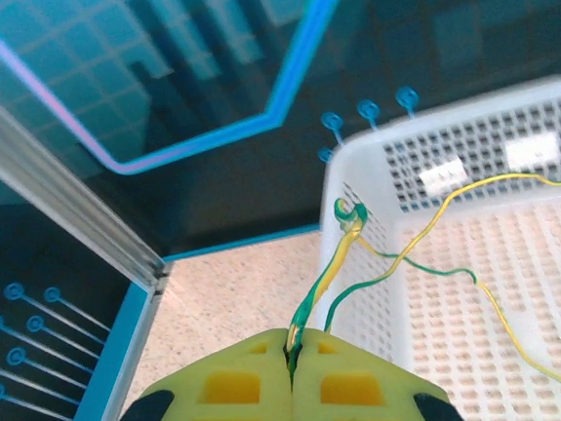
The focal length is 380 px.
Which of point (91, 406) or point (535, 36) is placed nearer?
point (535, 36)

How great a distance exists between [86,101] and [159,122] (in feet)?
0.249

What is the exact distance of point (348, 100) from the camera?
1.173 feet

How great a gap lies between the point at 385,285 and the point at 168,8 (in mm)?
304

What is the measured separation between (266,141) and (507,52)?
0.231 metres

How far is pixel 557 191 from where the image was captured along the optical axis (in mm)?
344

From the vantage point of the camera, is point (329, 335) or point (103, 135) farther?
point (103, 135)

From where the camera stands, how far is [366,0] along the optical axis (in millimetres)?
294

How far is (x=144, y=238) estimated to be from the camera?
55.1 centimetres

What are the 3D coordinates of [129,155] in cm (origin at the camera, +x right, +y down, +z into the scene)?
(-17.3, -6.3, 43.8)

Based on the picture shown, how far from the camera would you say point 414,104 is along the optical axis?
1.154ft

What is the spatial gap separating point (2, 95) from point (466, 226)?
49.1 centimetres

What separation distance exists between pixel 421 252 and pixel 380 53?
19.0 centimetres

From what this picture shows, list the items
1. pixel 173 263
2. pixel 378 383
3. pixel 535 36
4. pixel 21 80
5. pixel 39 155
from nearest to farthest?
pixel 378 383 < pixel 535 36 < pixel 21 80 < pixel 39 155 < pixel 173 263

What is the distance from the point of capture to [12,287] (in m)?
0.410

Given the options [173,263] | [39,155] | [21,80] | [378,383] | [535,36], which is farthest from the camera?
[173,263]

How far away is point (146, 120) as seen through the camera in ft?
1.313

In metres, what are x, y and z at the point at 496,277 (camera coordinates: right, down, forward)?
(0.186, 0.058, 0.322)

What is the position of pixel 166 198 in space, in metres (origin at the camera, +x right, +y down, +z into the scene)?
(-0.144, -0.015, 0.483)

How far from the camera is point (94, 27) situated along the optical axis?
13.18 inches

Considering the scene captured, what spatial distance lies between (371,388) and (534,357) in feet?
0.896

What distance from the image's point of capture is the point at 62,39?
1.133ft

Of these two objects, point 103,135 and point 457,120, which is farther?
point 103,135
